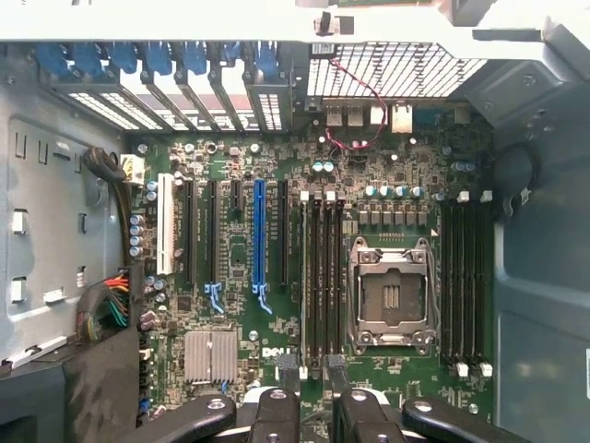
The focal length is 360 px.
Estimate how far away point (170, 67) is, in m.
0.211
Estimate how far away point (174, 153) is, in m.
0.322
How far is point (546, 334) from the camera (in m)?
0.257
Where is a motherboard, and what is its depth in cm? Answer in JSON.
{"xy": [291, 244], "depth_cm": 32.4}
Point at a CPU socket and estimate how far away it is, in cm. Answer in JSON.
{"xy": [390, 304], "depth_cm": 32.1}
